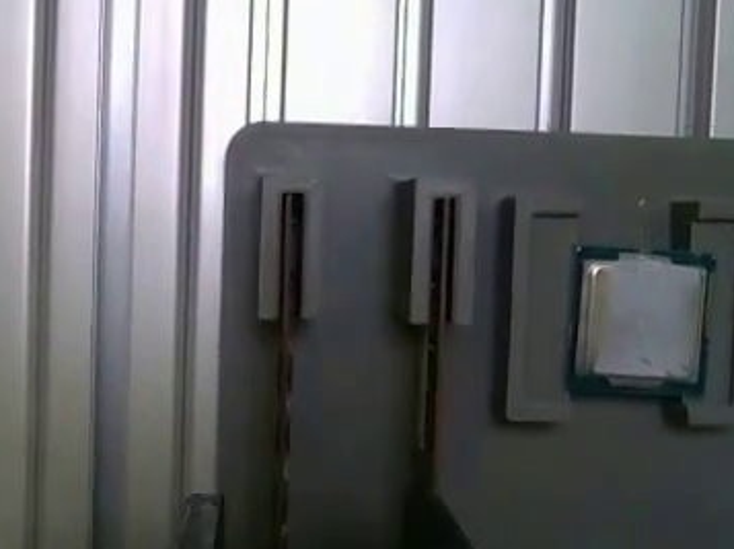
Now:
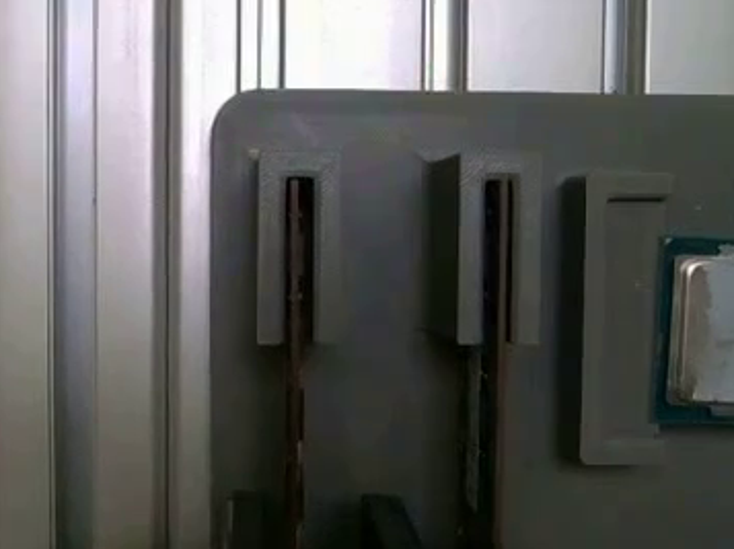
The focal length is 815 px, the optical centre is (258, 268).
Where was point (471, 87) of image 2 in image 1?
[432, 122]
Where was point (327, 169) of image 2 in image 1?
[315, 187]
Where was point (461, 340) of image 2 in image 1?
[412, 320]
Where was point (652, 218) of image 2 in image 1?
[568, 230]
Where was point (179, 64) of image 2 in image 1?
[202, 100]
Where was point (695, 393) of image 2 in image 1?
[596, 367]
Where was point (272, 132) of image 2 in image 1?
[273, 156]
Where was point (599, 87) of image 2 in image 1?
[533, 125]
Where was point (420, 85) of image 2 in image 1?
[391, 119]
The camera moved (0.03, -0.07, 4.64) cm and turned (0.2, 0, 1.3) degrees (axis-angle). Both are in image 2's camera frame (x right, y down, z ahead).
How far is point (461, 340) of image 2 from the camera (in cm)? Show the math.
Match in image 1: (412, 320)
Lens distortion: small
Without the rotation = (412, 320) rotated by (-0.2, 0, -1.3) degrees = (413, 319)
Shift in x = 413 − 461 = -48 px
Pixels from centre = 413 − 258 = 155 px
Depth = (focal length × move right − pixels from centre × move ahead) ÷ shift = (815 × 0.03 − 155 × 4.64) ÷ (-48) = (24.45 − 719.2) ÷ (-48) = -694.75 ÷ (-48) = 14.5 cm
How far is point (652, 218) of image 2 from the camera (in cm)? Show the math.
Match in image 1: (568, 230)
Lens distortion: small
Without the rotation = (568, 230) rotated by (-0.2, 0, -1.3) degrees = (567, 226)
Shift in x = 567 − 652 = -85 px
Pixels from centre = 567 − 258 = 309 px
Depth = (focal length × move right − pixels from centre × move ahead) ÷ shift = (815 × 0.03 − 309 × 4.64) ÷ (-85) = (24.45 − 1433.76) ÷ (-85) = -1409.31 ÷ (-85) = 16.6 cm
